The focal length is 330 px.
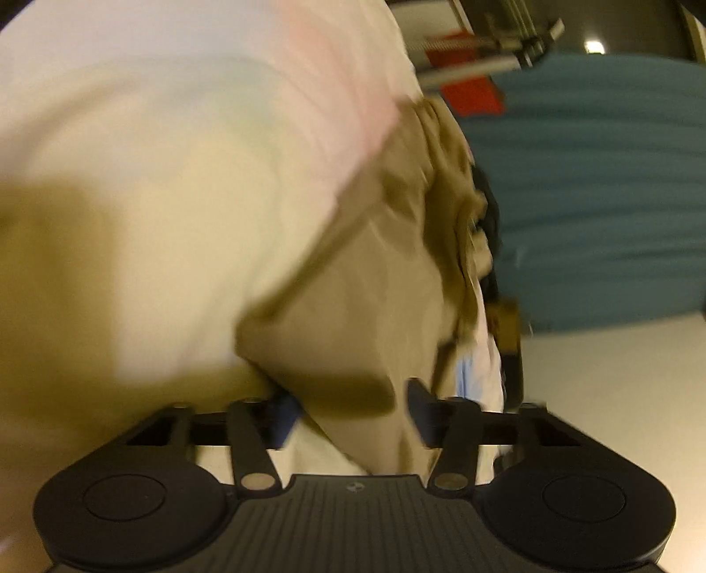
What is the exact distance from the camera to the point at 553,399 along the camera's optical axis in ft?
5.569

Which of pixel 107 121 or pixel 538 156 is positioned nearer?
pixel 107 121

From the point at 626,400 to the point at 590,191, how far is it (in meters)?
1.256

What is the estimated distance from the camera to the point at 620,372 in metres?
1.531

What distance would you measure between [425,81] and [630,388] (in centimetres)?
201.2

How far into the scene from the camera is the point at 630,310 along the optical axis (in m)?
1.573

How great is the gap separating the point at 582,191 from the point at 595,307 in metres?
0.767

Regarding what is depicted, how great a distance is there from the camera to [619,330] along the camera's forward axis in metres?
1.655

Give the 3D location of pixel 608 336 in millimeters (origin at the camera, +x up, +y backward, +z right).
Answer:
(-201, -1679, 1638)

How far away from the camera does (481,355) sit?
2.497 ft

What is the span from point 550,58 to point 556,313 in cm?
147.8

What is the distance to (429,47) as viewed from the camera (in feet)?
3.115

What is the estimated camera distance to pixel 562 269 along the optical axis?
159.4cm

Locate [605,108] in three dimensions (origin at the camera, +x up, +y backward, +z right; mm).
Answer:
(971, -1028, 1209)

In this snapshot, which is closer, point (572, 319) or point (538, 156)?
point (538, 156)

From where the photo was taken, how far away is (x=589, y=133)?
1146 mm

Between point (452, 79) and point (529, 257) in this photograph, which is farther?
point (529, 257)
